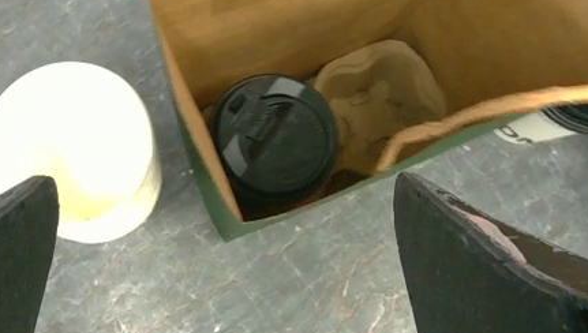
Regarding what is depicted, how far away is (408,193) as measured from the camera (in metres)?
0.139

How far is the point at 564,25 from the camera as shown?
0.328 meters

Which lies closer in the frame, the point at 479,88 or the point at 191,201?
the point at 479,88

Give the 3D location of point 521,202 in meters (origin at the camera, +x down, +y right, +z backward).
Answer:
(0.030, 0.198, -0.545)

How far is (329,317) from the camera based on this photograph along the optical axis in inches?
19.92

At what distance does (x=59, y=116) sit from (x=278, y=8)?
135mm

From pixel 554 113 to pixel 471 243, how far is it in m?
0.376

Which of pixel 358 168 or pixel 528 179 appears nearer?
pixel 358 168

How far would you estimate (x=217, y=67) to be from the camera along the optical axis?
1.282 feet

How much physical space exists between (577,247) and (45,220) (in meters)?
0.511

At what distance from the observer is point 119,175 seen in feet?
0.970

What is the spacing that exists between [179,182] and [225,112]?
0.484 feet

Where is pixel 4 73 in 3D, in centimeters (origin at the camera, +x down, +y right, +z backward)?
(-8.4, -26.2, -50.5)

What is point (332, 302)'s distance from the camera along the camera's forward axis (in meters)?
0.508

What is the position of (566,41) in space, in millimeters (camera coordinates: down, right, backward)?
(-68, 146, -329)

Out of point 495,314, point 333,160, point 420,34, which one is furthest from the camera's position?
point 420,34

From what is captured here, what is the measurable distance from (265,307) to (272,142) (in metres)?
0.172

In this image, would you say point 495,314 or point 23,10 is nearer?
point 495,314

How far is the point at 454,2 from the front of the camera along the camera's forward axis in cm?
41.8

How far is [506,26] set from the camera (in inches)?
14.71

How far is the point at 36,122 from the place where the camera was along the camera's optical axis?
0.959 ft

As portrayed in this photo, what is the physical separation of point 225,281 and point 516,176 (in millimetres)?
272

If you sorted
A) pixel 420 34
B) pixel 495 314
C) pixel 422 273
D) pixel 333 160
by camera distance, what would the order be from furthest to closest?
pixel 420 34 > pixel 333 160 > pixel 422 273 > pixel 495 314
